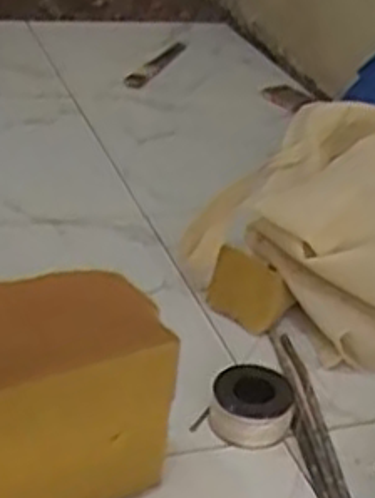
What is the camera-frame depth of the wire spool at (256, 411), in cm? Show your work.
Edge pixels: (208, 409), (294, 409)
True span parallel to the image plane ≈ 9.0 cm
Apparent span = 294 - 208 = 86 px
Focal length ≈ 940 px
Depth = focal length · true span / apparent span = 940 · 9.0 / 86 = 98.4 cm
